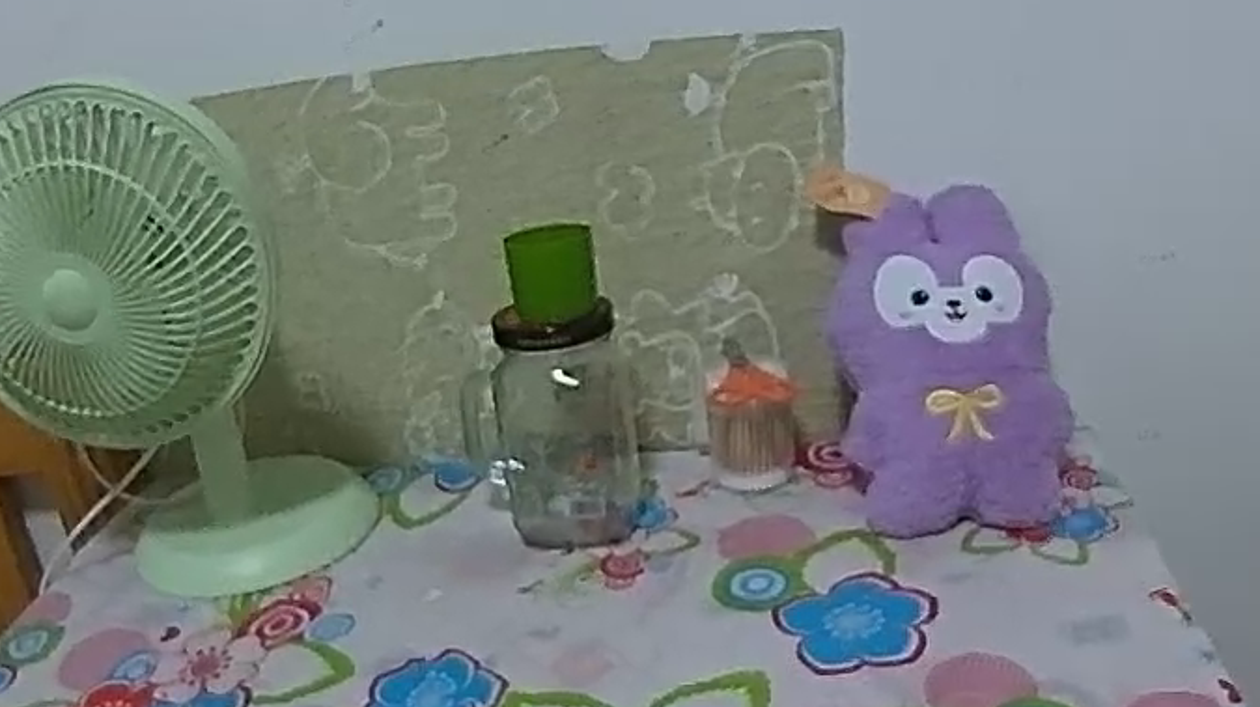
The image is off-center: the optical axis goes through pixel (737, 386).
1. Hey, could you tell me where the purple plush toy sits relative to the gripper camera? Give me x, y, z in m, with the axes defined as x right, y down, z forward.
(0.127, -0.063, 0.678)
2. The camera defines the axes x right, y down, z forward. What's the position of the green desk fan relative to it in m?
(-0.330, -0.077, 0.539)
